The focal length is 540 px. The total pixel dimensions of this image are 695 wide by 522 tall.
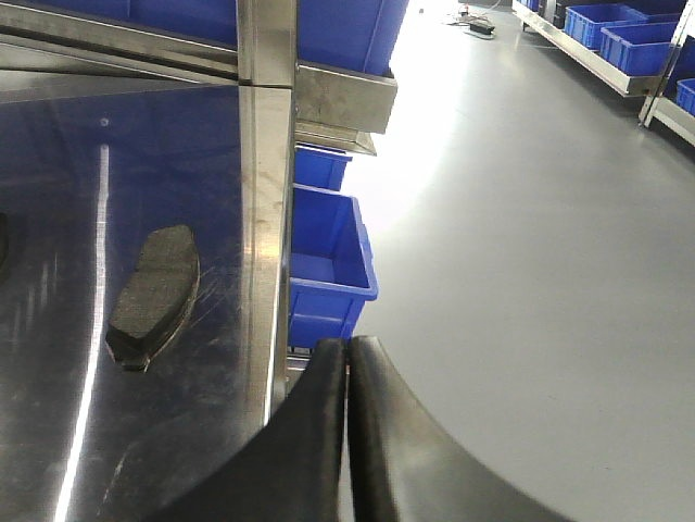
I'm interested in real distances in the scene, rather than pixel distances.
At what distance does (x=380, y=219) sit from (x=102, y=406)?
1.765m

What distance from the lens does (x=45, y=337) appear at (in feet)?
0.932

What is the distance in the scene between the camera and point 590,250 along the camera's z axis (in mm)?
1944

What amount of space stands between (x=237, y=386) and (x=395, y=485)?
0.215 metres

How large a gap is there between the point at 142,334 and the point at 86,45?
1.601 ft

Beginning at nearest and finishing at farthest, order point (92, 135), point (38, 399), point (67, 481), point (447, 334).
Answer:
point (67, 481) < point (38, 399) < point (92, 135) < point (447, 334)

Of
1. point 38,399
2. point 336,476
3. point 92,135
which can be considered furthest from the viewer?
point 92,135

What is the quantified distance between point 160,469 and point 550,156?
2.582 m

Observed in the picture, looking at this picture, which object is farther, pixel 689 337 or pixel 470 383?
pixel 689 337

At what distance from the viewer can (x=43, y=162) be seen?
1.404 ft

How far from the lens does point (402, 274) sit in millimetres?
1743

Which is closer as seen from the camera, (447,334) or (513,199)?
(447,334)

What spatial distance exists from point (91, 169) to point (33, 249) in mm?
108

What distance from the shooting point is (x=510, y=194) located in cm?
222.6

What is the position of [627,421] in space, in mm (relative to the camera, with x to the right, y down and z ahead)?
(700, 440, 1352)

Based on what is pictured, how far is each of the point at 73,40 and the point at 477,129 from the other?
232.9 centimetres

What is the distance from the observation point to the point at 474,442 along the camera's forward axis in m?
1.272

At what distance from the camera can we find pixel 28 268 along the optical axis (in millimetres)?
325

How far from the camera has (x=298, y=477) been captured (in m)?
0.069

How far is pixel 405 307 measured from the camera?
1.621 m

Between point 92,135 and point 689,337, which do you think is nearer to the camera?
point 92,135

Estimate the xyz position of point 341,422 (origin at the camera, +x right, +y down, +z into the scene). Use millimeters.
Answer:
(-1, 30, 91)

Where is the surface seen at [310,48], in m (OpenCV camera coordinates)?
(-0.047, -0.252, 0.689)
